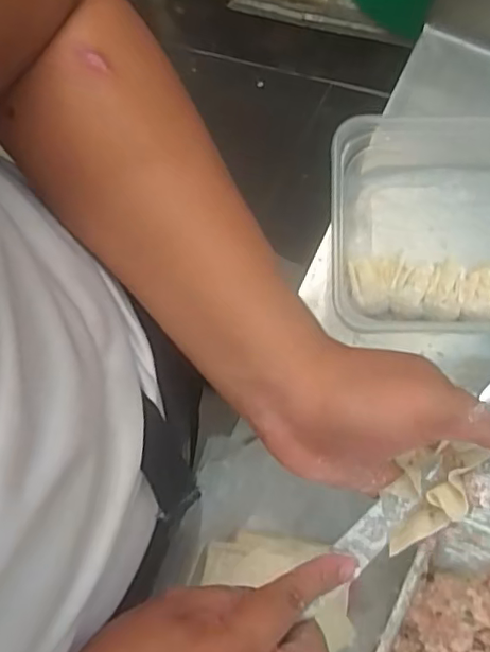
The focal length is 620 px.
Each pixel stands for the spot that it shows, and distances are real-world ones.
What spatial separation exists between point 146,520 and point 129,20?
261 mm

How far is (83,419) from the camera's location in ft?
0.917

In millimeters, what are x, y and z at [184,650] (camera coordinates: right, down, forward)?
(-26, 144, 290)

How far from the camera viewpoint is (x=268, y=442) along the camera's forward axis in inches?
12.78

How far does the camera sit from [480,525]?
465mm

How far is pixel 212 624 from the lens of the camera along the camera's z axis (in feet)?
0.986

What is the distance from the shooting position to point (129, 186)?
0.305 m

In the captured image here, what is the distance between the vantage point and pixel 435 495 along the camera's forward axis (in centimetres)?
32.8

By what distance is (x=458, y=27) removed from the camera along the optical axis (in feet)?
1.666

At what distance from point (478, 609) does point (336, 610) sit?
0.320 feet

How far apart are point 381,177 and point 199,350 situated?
269mm

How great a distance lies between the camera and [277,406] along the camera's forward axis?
30.9cm

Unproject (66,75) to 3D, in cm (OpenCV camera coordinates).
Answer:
(-8.4, -12.0, 29.5)

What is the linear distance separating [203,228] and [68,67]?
98 millimetres

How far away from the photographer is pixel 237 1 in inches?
46.78

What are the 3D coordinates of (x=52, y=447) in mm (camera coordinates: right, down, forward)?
(-76, 48, 261)

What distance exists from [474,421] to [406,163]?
11.08 inches
